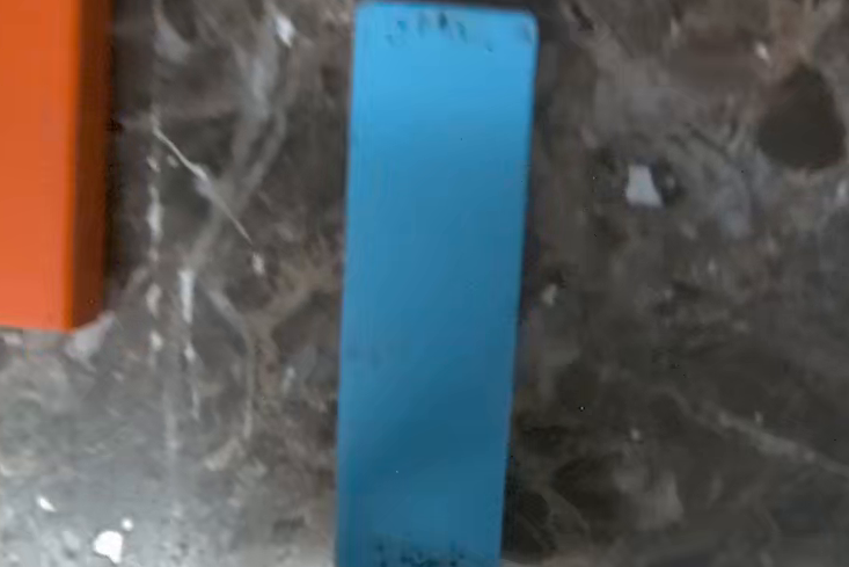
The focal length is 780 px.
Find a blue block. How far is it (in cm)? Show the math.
Position in the image: (444, 63)
Opposite edges: (344, 285), (518, 296)
Apparent size = √((518 - 344)² + (296 - 285)²) = 174 px
Physical size ≈ 2.8 cm
Depth = focal length · physical size / apparent size = 780 · 2.8 / 174 = 12.6 cm
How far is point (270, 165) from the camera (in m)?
0.136
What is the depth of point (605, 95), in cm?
13.6
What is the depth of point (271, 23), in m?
0.133
